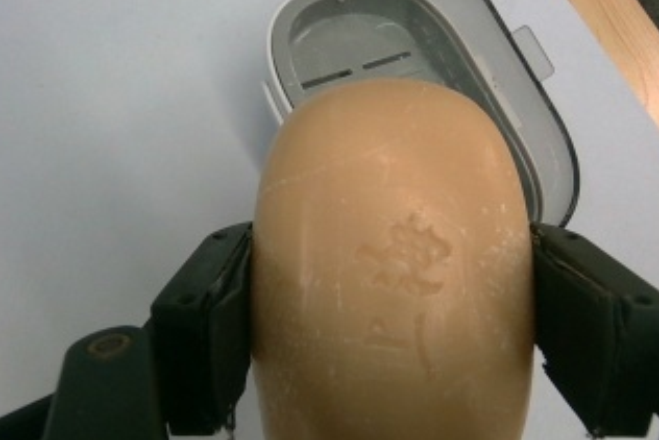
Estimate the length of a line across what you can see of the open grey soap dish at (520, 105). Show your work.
True span ≈ 10.5 cm
Edge pixels: (275, 13), (562, 122)
Apparent span = √((562 − 275)² + (122 − 13)²) = 307 px
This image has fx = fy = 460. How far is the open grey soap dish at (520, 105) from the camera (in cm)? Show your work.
Depth = focal length × true span ÷ apparent span = 460 × 10.5 ÷ 307 = 15.7 cm
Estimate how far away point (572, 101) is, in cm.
23.0
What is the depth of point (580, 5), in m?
0.26
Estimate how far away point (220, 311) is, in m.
0.07
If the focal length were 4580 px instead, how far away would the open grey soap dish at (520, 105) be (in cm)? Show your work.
Depth = focal length × true span ÷ apparent span = 4580 × 10.5 ÷ 307 = 156.6 cm
